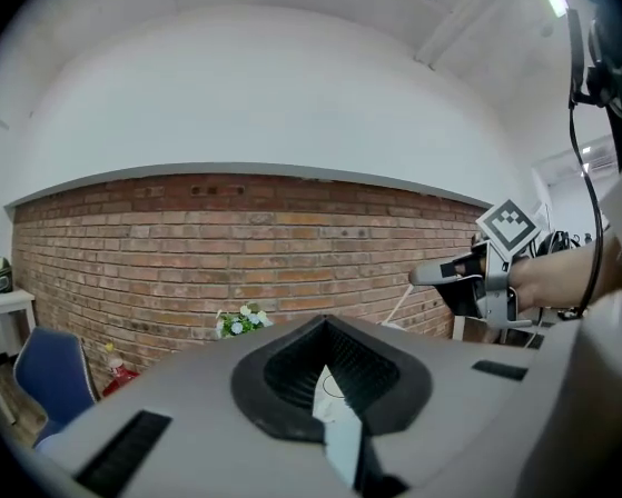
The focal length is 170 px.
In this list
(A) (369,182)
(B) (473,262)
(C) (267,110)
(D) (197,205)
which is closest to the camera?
(B) (473,262)

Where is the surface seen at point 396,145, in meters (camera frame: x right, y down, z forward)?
(0.386, -0.469, 0.622)

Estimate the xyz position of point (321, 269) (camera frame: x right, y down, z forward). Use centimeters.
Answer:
(4.1, 8.6, 69.3)

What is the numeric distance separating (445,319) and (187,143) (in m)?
1.58

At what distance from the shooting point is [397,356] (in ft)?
0.20

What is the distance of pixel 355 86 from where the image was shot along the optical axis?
589 mm

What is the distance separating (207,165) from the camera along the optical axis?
0.50 metres

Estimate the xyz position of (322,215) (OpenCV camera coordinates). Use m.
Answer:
(0.047, -0.144, 0.699)

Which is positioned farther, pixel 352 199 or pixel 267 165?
pixel 352 199

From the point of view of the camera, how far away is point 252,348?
71 millimetres

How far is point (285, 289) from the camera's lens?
26.07 inches

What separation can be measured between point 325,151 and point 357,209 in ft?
0.98

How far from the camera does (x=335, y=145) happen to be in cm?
56.4

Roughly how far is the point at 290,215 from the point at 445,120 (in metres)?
1.20

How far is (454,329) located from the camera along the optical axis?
82.8cm

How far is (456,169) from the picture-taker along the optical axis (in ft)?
2.36

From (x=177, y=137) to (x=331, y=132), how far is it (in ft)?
1.92

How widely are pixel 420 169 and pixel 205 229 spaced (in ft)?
3.21

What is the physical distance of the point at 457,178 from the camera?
2.356ft

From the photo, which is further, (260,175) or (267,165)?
(260,175)

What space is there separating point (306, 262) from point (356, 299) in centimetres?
28.1

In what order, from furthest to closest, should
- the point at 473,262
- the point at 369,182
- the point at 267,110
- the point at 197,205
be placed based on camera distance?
1. the point at 369,182
2. the point at 197,205
3. the point at 267,110
4. the point at 473,262

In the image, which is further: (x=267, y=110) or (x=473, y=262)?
(x=267, y=110)
